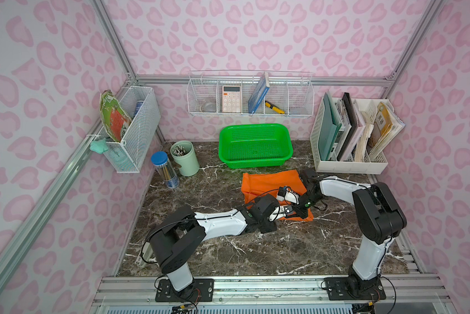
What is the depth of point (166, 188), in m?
1.028
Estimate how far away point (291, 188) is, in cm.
83.2
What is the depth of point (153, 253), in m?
0.836
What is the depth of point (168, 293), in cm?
74.0
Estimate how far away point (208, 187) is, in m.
1.031
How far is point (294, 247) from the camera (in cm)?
84.6
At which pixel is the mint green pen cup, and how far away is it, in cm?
(183, 150), 95.6 cm
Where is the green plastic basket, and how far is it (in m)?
(244, 145), 1.208 m
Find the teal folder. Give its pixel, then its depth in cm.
(330, 129), 88.2 cm
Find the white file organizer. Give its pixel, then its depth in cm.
(336, 134), 88.3 cm
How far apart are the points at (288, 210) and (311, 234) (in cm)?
21.6
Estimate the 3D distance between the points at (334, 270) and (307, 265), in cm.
10.2
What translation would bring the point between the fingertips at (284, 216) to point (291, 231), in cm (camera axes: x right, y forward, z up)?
2.4, -1.7, -5.9
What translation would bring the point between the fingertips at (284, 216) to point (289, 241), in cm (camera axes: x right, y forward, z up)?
1.1, -4.4, -9.0
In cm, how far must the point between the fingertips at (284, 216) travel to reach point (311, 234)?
13.0
